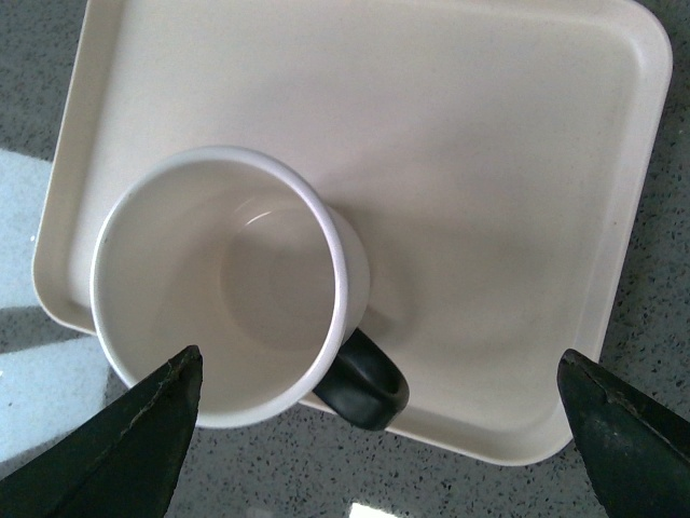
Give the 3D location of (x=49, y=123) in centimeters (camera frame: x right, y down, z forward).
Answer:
(-18.7, -8.9, 26.8)

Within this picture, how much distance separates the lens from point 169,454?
84 millimetres

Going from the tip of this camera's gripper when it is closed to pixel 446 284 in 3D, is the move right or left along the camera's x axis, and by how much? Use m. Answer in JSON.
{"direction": "right", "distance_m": 0.043}

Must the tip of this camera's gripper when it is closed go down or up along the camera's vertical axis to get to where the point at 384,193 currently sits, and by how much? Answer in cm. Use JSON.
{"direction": "up", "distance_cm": 5.9}

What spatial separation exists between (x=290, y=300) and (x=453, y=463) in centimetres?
11.6

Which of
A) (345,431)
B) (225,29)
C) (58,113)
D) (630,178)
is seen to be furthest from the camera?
(58,113)

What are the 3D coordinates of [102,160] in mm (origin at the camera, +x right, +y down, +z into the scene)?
(-146, -63, 257)

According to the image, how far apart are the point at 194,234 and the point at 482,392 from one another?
0.157 metres

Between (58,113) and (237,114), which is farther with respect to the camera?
(58,113)

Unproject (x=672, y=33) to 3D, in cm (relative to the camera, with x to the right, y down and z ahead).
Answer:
(15.7, -11.0, 20.5)

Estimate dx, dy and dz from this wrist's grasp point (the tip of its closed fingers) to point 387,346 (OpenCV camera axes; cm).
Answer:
(1.4, 2.0, 11.9)

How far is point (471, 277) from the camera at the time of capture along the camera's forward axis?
8.39 inches

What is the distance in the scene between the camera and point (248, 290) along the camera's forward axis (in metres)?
0.232

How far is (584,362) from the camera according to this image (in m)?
0.093

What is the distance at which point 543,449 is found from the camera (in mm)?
198

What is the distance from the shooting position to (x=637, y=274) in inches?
7.93

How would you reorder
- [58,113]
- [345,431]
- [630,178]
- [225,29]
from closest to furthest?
[630,178] → [345,431] → [225,29] → [58,113]

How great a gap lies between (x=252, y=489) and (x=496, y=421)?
0.134 meters

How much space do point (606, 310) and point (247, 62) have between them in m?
0.225

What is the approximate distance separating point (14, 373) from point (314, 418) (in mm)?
193

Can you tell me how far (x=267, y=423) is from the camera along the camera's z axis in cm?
23.2

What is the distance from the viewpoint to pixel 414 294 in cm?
21.8

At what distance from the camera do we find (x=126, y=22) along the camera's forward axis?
259mm

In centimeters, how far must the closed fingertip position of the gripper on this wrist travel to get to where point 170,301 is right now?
11.9

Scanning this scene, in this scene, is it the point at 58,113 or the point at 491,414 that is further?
the point at 58,113

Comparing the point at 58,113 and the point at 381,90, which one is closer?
the point at 381,90

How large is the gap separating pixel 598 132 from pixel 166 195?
19.8 cm
